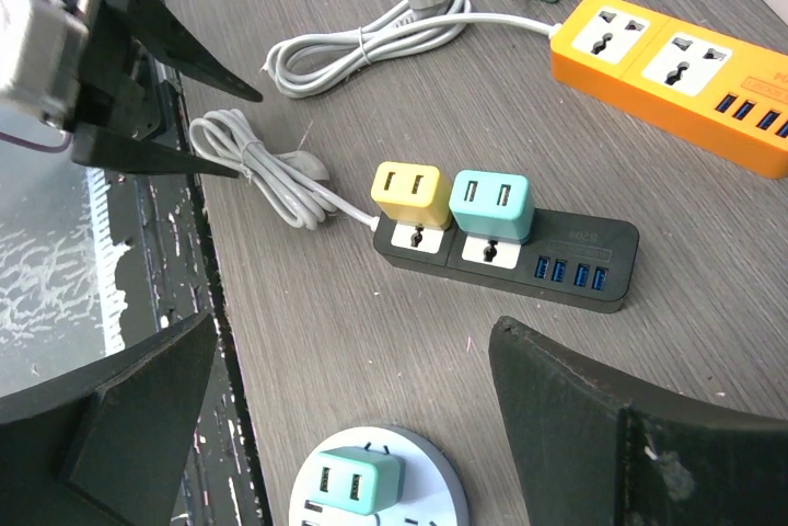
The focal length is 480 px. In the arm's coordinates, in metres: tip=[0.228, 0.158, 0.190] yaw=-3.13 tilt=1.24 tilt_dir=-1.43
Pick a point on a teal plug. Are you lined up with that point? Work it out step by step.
Teal plug: at (490, 196)
Spot straight below the gripper: (453, 382)
Offset right in the picture ~ 0.041 m
Offset up in the picture ~ 0.088 m
Picture right, in the arm's axes = (cos(yaw), sin(yaw)) = (cos(-3.13), sin(-3.13)) = (-1.000, -0.012)
Picture up, in the arm's axes = (-sin(yaw), cos(yaw)) = (0.012, -1.000)
Move = offset right * picture right + offset up * picture up = 0.041 * (-1.000, -0.012) + 0.088 * (0.012, -1.000) = (-0.040, -0.088) m
Goal = tip + move = (0.228, 0.158) + (-0.040, -0.088) = (0.188, 0.070) m
Length of the move = sqrt((-0.040)**2 + (-0.088)**2) = 0.097 m
Lined up (within 0.02 m)? 0.097 >= 0.02, so no
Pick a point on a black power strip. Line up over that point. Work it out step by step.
Black power strip: at (570, 267)
Spot straight below the gripper: (453, 382)
Offset right in the picture ~ 0.078 m
Offset up in the picture ~ 0.057 m
Picture right, in the arm's axes = (cos(yaw), sin(yaw)) = (cos(-3.13), sin(-3.13)) = (-1.000, -0.012)
Picture up, in the arm's axes = (-sin(yaw), cos(yaw)) = (0.012, -1.000)
Move = offset right * picture right + offset up * picture up = 0.078 * (-1.000, -0.012) + 0.057 * (0.012, -1.000) = (-0.077, -0.058) m
Goal = tip + move = (0.228, 0.158) + (-0.077, -0.058) = (0.151, 0.100) m
Length of the move = sqrt((-0.077)**2 + (-0.058)**2) = 0.096 m
Lined up to begin with (within 0.02 m)? 0.096 >= 0.02, so no
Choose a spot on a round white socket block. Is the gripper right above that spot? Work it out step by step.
Round white socket block: at (432, 503)
Spot straight below the gripper: (453, 382)
Offset right in the picture ~ -0.011 m
Offset up in the picture ~ -0.069 m
Picture right, in the arm's axes = (cos(yaw), sin(yaw)) = (cos(-3.13), sin(-3.13)) = (-1.000, -0.012)
Picture up, in the arm's axes = (-sin(yaw), cos(yaw)) = (0.012, -1.000)
Move = offset right * picture right + offset up * picture up = -0.011 * (-1.000, -0.012) + (-0.069) * (0.012, -1.000) = (0.010, 0.069) m
Goal = tip + move = (0.228, 0.158) + (0.010, 0.069) = (0.238, 0.227) m
Length of the move = sqrt(0.010**2 + 0.069**2) = 0.070 m
Lined up (within 0.02 m)? 0.070 >= 0.02, so no
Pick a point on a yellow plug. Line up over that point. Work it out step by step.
Yellow plug: at (409, 192)
Spot straight below the gripper: (453, 382)
Offset right in the picture ~ -0.004 m
Offset up in the picture ~ 0.101 m
Picture right, in the arm's axes = (cos(yaw), sin(yaw)) = (cos(-3.13), sin(-3.13)) = (-1.000, -0.012)
Picture up, in the arm's axes = (-sin(yaw), cos(yaw)) = (0.012, -1.000)
Move = offset right * picture right + offset up * picture up = -0.004 * (-1.000, -0.012) + 0.101 * (0.012, -1.000) = (0.005, -0.101) m
Goal = tip + move = (0.228, 0.158) + (0.005, -0.101) = (0.233, 0.057) m
Length of the move = sqrt(0.005**2 + (-0.101)**2) = 0.101 m
Lined up to begin with (within 0.02 m)? 0.101 >= 0.02, so no
